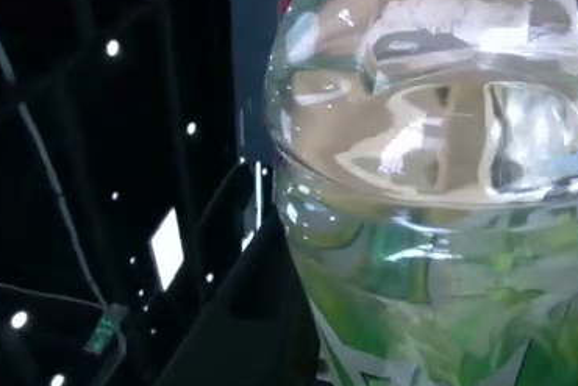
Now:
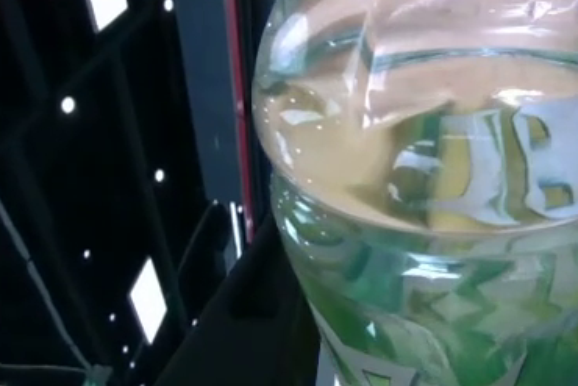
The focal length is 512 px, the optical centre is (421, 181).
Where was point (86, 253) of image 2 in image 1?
[114, 195]
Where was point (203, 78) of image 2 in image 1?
[249, 36]
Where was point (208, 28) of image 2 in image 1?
out of view
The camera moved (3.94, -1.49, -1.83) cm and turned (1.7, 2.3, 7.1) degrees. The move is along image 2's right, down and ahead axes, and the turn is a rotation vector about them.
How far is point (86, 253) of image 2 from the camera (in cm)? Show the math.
Same point in image 1: (114, 195)
Lens distortion: small
With the camera's turn undone = (114, 195) rotated by (-1.7, -2.3, -7.1) degrees = (90, 251)
Disparity in x = 90 - 86 = 4 px, too small to triangulate
Estimated depth ≈ 319.2 cm
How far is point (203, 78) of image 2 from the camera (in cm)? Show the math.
Same point in image 1: (249, 36)
Lens distortion: small
With the camera's turn undone = (249, 36) rotated by (-1.7, -2.3, -7.1) degrees = (211, 74)
Disparity in x = 211 - 203 = 8 px, too small to triangulate
Estimated depth ≈ 199.5 cm
